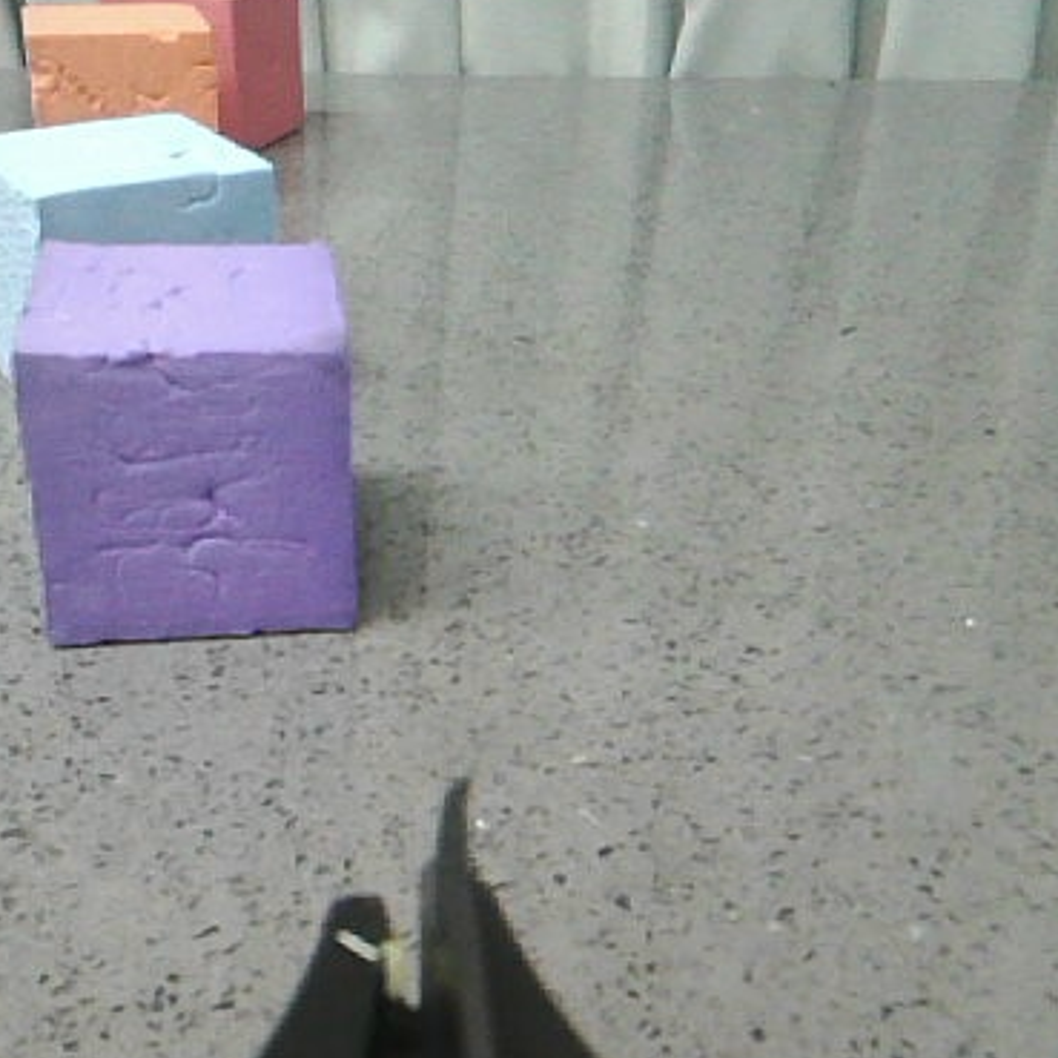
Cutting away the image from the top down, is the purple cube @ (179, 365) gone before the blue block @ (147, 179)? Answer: no
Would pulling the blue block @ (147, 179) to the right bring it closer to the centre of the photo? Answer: yes
